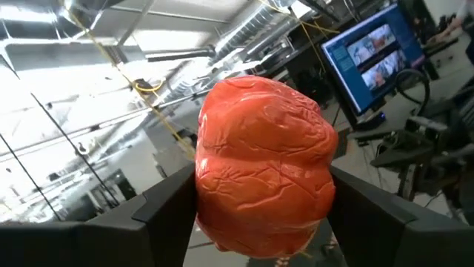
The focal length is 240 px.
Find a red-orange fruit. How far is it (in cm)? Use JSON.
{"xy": [264, 167], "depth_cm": 8.5}
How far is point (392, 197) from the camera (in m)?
0.072
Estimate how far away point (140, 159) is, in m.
5.536
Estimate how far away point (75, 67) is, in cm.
226.5
